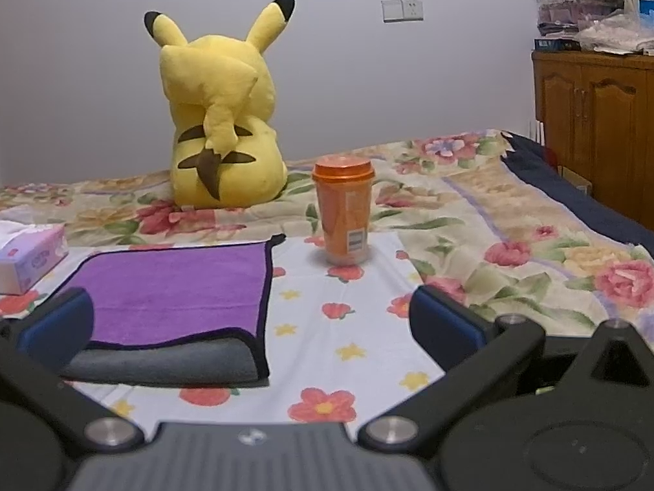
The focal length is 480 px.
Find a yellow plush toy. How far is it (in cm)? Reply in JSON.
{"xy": [217, 81], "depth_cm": 89.8}
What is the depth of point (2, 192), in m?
1.184
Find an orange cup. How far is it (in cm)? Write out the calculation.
Position in the image: (343, 178)
Endpoints: (319, 209), (370, 209)
Apparent span = 370 - 319 = 51 px
Physical span: about 6.7 cm
Distance = focal length * physical span / apparent span = 480 * 6.7 / 51 = 63.1 cm
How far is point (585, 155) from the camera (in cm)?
146.9
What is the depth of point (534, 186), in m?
0.866
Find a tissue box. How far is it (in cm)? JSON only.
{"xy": [12, 269], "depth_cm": 59.6}
